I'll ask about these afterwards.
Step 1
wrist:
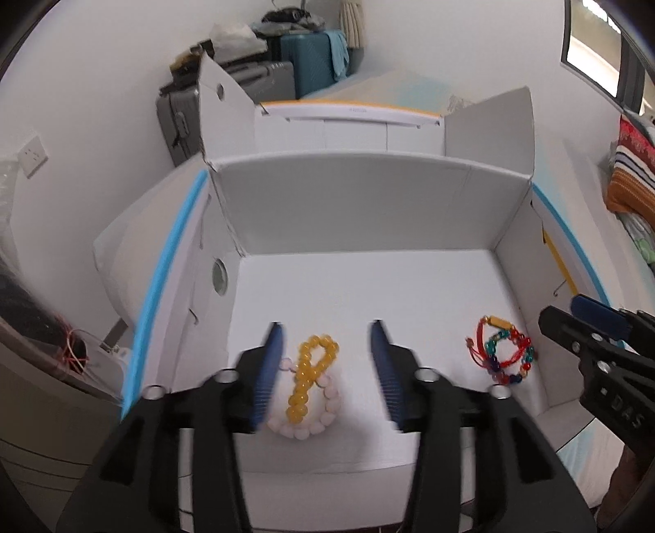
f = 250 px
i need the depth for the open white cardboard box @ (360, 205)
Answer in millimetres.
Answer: About 231 mm
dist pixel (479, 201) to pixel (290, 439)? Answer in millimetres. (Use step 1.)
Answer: About 290 mm
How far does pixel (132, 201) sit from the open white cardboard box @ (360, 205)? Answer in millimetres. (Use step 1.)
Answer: About 835 mm
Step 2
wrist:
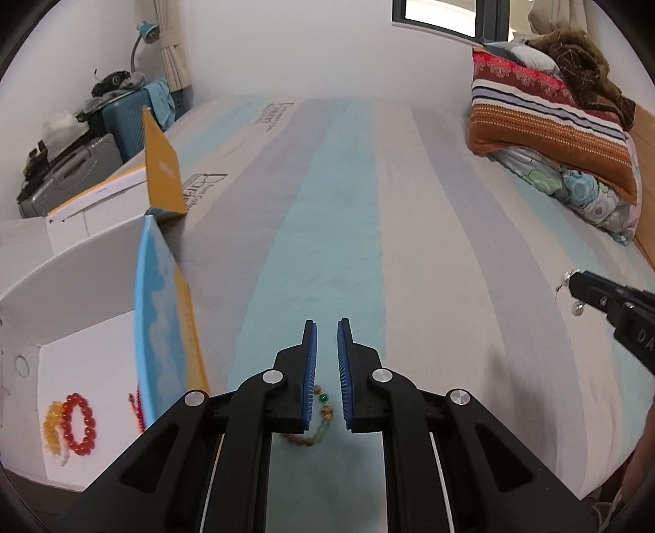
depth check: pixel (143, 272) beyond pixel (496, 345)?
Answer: No
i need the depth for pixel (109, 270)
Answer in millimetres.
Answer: About 204 mm
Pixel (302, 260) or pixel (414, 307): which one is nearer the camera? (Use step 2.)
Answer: Pixel (414, 307)
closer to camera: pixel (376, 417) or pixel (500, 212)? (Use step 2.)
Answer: Pixel (376, 417)
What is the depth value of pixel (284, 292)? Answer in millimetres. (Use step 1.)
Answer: About 251 mm
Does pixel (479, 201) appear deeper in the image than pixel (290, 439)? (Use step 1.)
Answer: Yes
